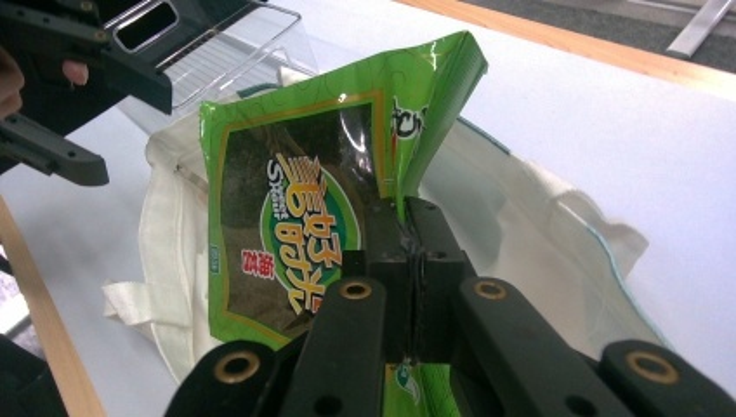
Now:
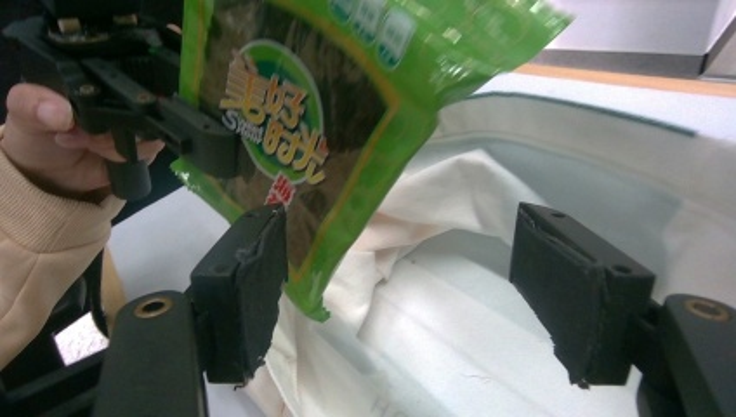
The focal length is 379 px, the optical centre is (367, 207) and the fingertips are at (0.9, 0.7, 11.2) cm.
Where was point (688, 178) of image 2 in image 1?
[509, 183]
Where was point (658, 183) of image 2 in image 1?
[493, 181]
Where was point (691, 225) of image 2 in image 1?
[512, 215]
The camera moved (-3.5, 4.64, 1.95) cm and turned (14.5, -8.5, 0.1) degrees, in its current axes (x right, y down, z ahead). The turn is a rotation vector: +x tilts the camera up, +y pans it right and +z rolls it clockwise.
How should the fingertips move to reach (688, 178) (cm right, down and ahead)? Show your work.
Same point in image 1: (509, 183)
Lens distortion: small
With the camera's turn undone = (509, 183) rotated by (-14.5, 8.5, -0.1) degrees = (581, 281)
Shift in x = 581 - 688 = -107 px
Pixels from centre = 581 - 367 = 214 px
Depth = (focal length · move right - pixels from centre · move ahead) / shift = (379 · (-3.5) - 214 · 1.95) / (-107) = (-1326.5 - 417.3) / (-107) = -1743.8 / (-107) = 16.3 cm
Right of the camera ≈ 14.0 cm
Down from the camera ≈ -1.3 cm
Offset = (right, down, depth) - fingertips = (14.0, -1.3, 16.3) - (0.9, 0.7, 11.2) = (13.1, -2.0, 5.1) cm
Between the fingers? no
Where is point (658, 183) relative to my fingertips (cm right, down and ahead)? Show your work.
Same point in image 1: (493, 181)
Lens distortion: small
With the camera's turn undone = (493, 181) rotated by (-14.5, 8.5, -0.1) degrees = (562, 279)
Shift in x = 562 - 658 = -96 px
Pixels from centre = 562 - 367 = 195 px
Depth = (focal length · move right - pixels from centre · move ahead) / shift = (379 · (-3.5) - 195 · 1.95) / (-96) = (-1326.5 - 380.25) / (-96) = -1706.75 / (-96) = 17.8 cm
Right of the camera ≈ 13.9 cm
Down from the camera ≈ -1.2 cm
Offset = (right, down, depth) - fingertips = (13.9, -1.2, 17.8) - (0.9, 0.7, 11.2) = (13.0, -1.9, 6.6) cm
Between the fingers? no
